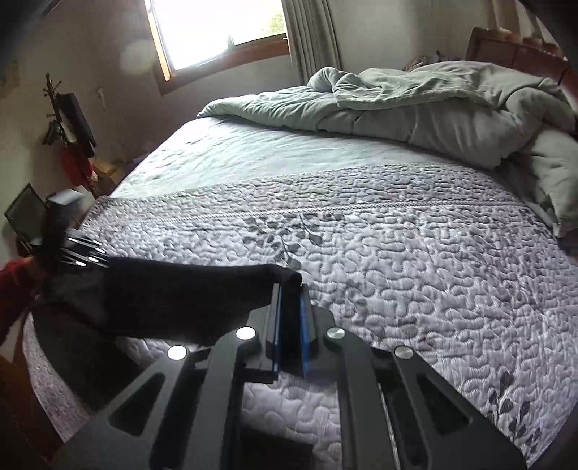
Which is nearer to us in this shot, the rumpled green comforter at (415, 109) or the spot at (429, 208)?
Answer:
the spot at (429, 208)
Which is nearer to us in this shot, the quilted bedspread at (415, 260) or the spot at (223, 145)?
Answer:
the quilted bedspread at (415, 260)
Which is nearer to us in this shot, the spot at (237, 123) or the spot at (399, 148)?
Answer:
the spot at (399, 148)
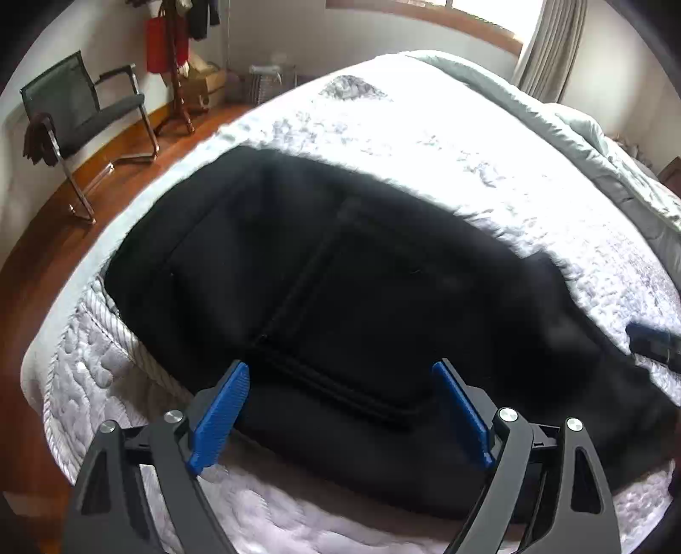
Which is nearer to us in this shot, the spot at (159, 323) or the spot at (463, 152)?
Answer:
the spot at (159, 323)
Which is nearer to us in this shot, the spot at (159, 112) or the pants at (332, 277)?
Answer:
the pants at (332, 277)
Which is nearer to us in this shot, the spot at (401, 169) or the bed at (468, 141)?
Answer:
the spot at (401, 169)
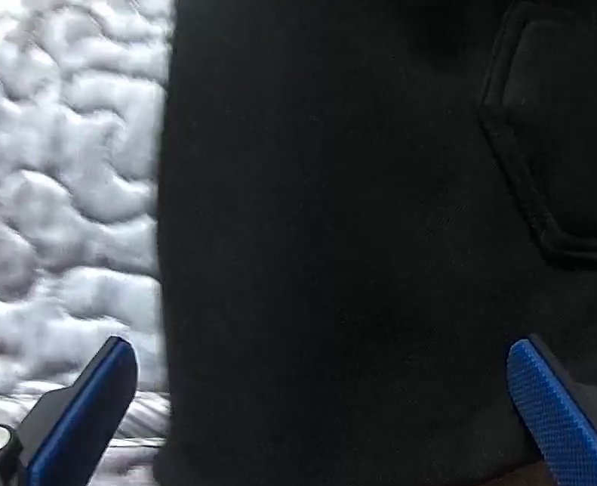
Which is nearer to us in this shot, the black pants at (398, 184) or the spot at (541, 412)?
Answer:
the spot at (541, 412)
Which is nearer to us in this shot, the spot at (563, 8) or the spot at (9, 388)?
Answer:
the spot at (9, 388)
